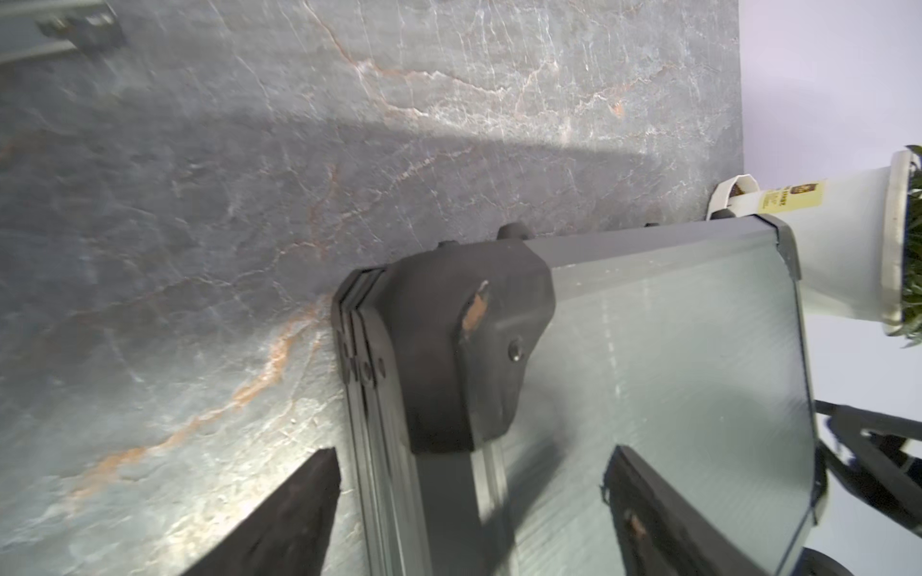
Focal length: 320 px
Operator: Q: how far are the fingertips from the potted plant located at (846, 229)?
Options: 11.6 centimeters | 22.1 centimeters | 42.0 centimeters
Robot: 42.0 centimeters
